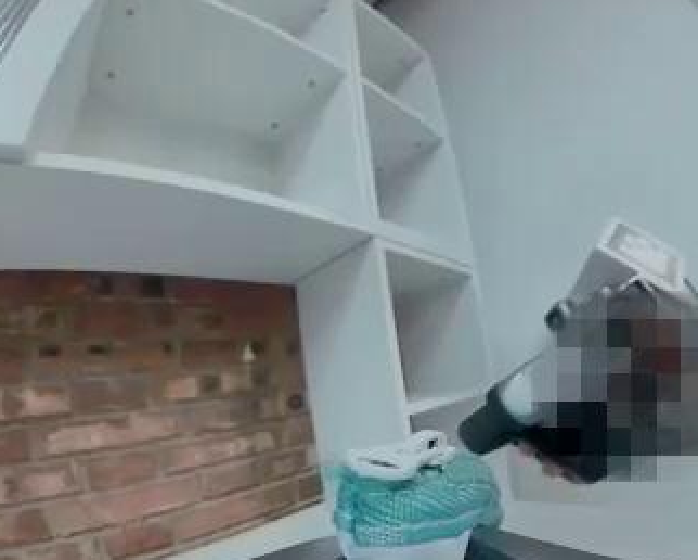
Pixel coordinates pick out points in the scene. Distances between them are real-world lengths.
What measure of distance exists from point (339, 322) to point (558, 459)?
40.5 cm

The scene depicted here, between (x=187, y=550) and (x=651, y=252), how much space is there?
28.08 inches

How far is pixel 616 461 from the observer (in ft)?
0.438

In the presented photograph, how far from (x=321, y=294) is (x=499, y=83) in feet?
2.621

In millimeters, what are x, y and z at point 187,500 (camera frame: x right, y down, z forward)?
(-289, 348, 457)

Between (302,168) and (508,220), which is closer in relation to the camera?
(302,168)

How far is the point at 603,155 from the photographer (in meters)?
0.627

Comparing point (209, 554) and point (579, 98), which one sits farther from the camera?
point (579, 98)

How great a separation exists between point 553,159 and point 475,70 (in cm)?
40.8

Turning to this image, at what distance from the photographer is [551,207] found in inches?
27.62

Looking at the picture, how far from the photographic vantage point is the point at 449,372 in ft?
2.128

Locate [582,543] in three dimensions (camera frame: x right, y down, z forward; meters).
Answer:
(0.335, 0.376, 0.299)

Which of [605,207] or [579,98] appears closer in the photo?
[605,207]

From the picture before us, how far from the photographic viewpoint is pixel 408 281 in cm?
64.3

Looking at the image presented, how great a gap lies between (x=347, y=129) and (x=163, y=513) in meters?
0.690

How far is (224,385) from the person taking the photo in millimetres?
576

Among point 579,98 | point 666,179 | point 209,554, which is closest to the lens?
point 209,554

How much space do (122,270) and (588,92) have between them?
1.040 m

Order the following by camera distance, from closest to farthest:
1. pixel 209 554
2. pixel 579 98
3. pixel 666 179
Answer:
1. pixel 209 554
2. pixel 666 179
3. pixel 579 98

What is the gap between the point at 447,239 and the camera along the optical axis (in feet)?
2.309

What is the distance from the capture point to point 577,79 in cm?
69.2

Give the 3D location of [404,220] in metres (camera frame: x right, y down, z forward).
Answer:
(0.131, -0.148, 0.805)

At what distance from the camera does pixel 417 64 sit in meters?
0.862
